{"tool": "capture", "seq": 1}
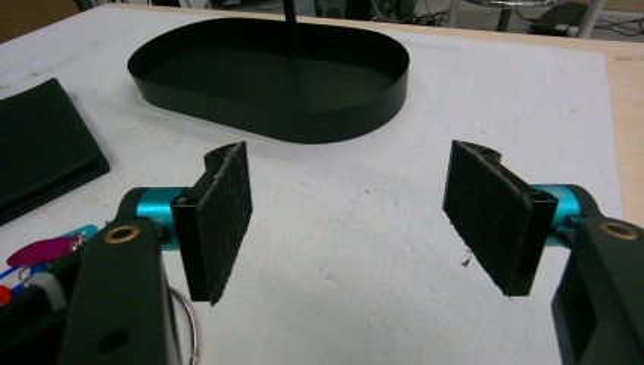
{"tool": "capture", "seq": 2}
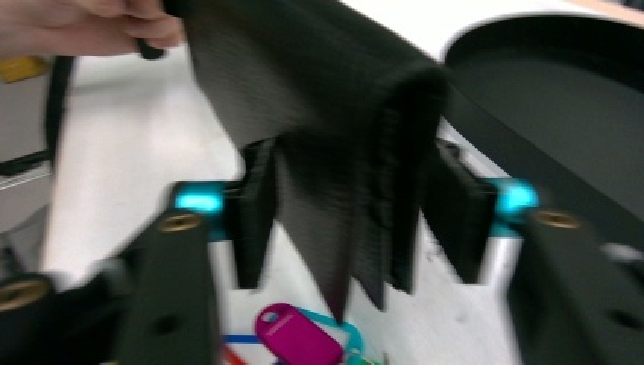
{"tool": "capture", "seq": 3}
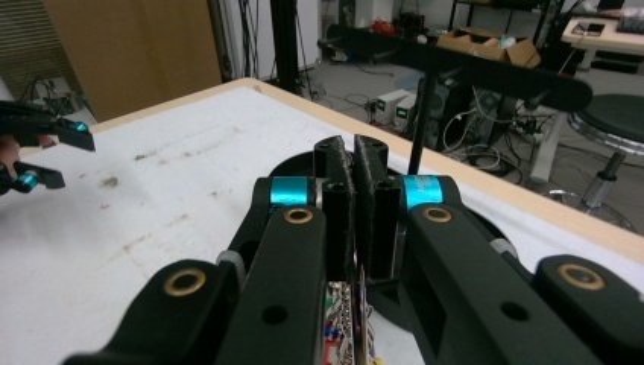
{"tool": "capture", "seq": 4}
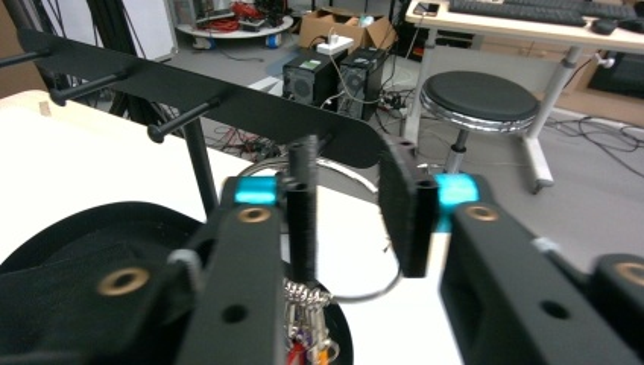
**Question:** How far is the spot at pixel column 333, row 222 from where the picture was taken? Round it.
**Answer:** 14 inches

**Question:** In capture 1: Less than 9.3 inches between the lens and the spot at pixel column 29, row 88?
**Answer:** no

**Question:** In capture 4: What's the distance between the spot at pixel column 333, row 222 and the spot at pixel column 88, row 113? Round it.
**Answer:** 18 inches

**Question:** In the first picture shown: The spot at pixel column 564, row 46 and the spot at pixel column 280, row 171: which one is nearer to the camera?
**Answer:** the spot at pixel column 280, row 171

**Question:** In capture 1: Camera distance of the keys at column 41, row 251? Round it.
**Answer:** 7 inches

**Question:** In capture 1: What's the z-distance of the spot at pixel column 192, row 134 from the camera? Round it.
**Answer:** 11 inches

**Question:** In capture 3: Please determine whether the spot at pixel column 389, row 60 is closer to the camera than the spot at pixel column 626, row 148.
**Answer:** yes

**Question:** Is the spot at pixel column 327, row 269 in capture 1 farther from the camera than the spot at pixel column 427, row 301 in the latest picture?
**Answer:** no

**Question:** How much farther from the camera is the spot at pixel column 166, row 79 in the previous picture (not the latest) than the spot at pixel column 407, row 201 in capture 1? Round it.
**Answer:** 63 inches

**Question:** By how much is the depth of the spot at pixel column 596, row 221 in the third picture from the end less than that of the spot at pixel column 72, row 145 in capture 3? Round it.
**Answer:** 8 inches

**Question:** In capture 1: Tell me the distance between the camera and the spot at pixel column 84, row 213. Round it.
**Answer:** 9 inches

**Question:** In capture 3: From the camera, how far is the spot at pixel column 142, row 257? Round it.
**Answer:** 14 inches

